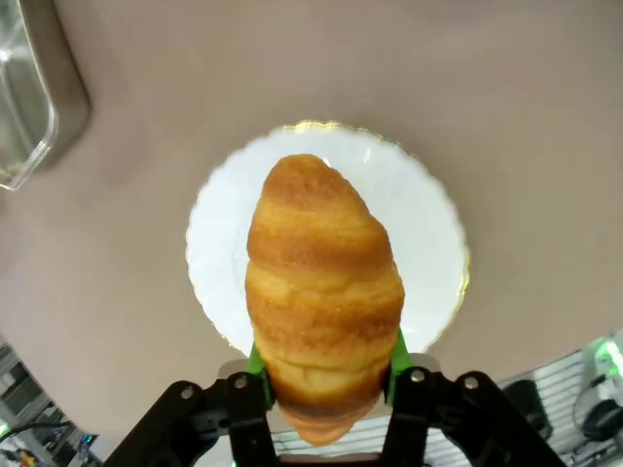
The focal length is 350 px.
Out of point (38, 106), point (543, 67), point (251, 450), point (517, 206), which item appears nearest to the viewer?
point (251, 450)

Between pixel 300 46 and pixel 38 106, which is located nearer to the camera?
pixel 300 46

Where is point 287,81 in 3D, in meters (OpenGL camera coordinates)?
(-0.017, 0.110, -0.225)

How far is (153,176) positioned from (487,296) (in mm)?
296

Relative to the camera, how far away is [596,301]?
248mm

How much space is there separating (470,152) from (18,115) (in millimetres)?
432

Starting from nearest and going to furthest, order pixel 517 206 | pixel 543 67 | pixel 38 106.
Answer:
pixel 543 67 → pixel 517 206 → pixel 38 106

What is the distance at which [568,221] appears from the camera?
0.227 meters

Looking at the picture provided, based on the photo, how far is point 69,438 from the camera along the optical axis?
1.288 meters

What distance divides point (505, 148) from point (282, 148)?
15.7 centimetres

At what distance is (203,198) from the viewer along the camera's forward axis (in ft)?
0.841

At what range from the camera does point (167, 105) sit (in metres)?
0.244

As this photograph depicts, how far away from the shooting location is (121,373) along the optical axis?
38.9cm

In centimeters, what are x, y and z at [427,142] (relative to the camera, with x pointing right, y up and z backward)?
(7.9, 6.7, -22.6)

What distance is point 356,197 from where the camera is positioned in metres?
0.110

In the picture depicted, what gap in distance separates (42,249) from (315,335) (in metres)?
0.397

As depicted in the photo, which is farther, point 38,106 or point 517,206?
point 38,106

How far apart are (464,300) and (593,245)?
0.415 feet

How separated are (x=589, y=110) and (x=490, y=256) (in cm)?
14.2

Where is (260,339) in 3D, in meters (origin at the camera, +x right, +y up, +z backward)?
(-0.017, -0.032, -0.110)

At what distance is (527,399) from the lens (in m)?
0.439

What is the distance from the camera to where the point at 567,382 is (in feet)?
1.491

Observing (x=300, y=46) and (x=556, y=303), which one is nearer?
(x=300, y=46)
